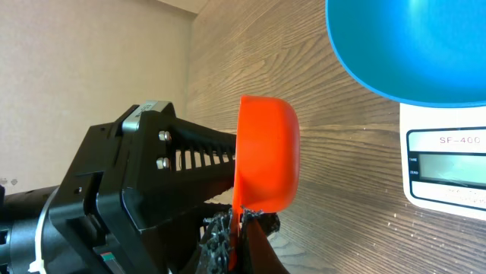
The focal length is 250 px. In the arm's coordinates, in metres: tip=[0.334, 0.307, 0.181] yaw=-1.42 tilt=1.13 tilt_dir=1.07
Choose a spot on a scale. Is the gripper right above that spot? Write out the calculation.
Scale: pixel (445, 164)
Spot straight below the gripper: (443, 201)
Error right in the picture ~ 0.005 m
Error up in the picture ~ 0.028 m
Picture right, in the arm's axes = (cos(yaw), sin(yaw)) = (cos(-1.42), sin(-1.42)) = (0.150, -0.989)
Picture up, in the arm's axes = (-sin(yaw), cos(yaw)) = (0.989, 0.150)
Move = error right * picture right + error up * picture up = 0.005 * (0.150, -0.989) + 0.028 * (0.989, 0.150) = (0.028, -0.001) m
Target = tip + move = (0.334, 0.307) + (0.028, -0.001) = (0.362, 0.306) m
Distance to move = sqrt(0.028**2 + (-0.001)**2) = 0.028 m
Lined up (within 0.02 m)? 0.028 >= 0.02, so no
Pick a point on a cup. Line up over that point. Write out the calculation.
Cup: pixel (265, 155)
Spot straight below the gripper: (443, 201)
Error right in the picture ~ 0.005 m, after correcting for the viewing angle (in raw pixels, the point is left of the landing spot)
Error up in the picture ~ 0.028 m
Picture right, in the arm's axes = (cos(yaw), sin(yaw)) = (cos(-1.42), sin(-1.42)) = (0.150, -0.989)
Picture up, in the arm's axes = (-sin(yaw), cos(yaw)) = (0.989, 0.150)
Move = error right * picture right + error up * picture up = 0.005 * (0.150, -0.989) + 0.028 * (0.989, 0.150) = (0.028, -0.001) m
Target = tip + move = (0.334, 0.307) + (0.028, -0.001) = (0.362, 0.306) m
Distance to move = sqrt(0.028**2 + (-0.001)**2) = 0.028 m
Lined up to begin with (within 0.02 m)? 0.028 >= 0.02, so no
